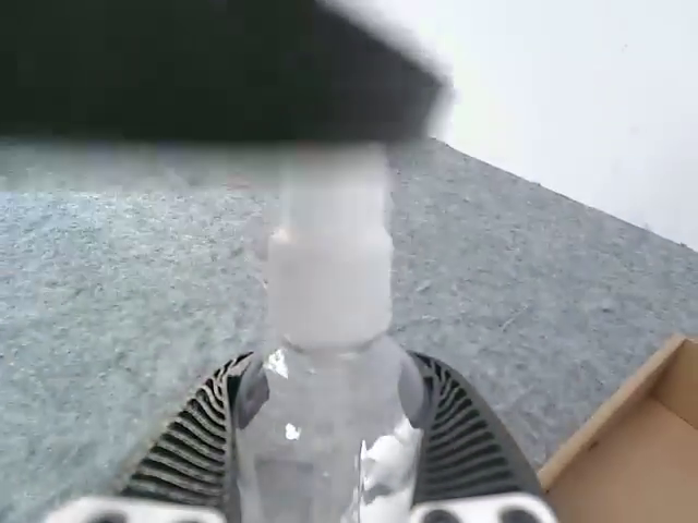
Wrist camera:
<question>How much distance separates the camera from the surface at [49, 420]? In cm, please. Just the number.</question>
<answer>28.6</answer>
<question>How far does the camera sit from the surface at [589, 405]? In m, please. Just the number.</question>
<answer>0.314</answer>
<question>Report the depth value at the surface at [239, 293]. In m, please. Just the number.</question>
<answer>0.366</answer>
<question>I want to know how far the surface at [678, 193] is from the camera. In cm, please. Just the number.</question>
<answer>42.3</answer>
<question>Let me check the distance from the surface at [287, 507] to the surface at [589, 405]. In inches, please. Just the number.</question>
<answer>10.5</answer>
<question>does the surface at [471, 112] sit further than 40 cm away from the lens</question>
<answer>yes</answer>
